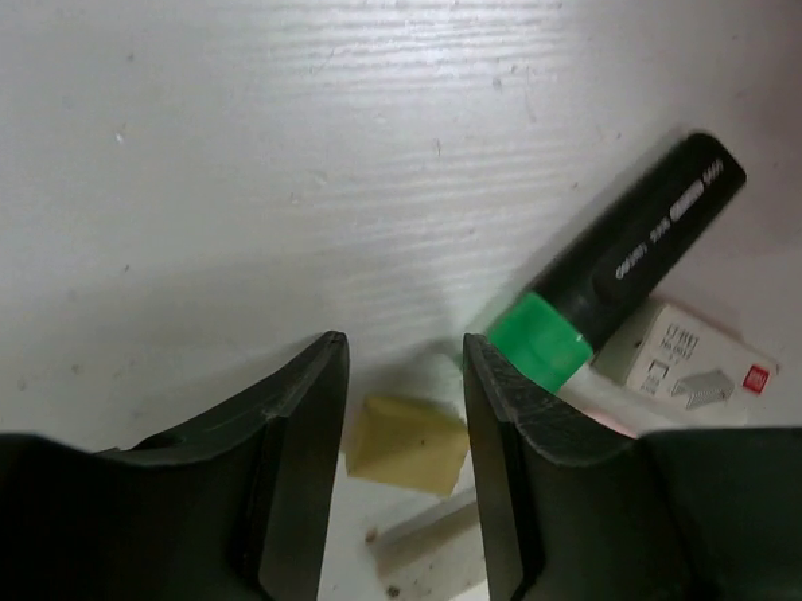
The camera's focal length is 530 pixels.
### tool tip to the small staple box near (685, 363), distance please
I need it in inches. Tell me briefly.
About 3.5in.

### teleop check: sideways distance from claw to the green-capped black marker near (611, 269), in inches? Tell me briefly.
Something like 2.4in right.

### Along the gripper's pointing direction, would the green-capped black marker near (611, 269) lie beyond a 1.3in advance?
no

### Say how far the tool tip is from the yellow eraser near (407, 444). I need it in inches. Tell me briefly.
Roughly 1.2in.

